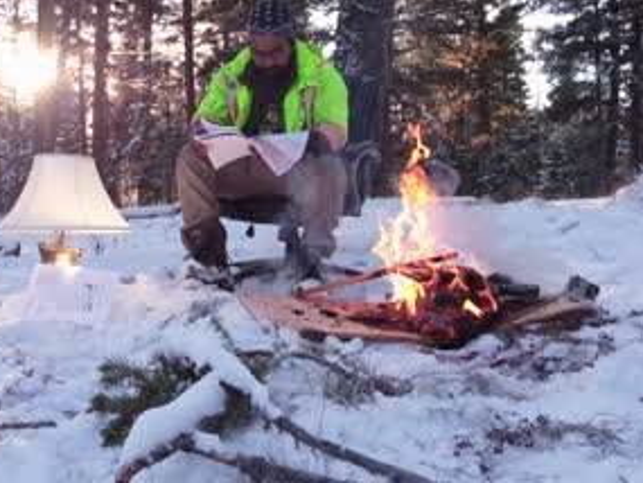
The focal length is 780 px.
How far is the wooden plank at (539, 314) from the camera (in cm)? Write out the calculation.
Edges: (495, 327), (596, 308)
Actual size ~ 39.1 cm
Size in the image = sqrt((596 - 495)**2 + (327 - 308)**2) = 103 px
Depth = focal length * actual size / size in the image = 780 * 39.1 / 103 = 296.1 cm
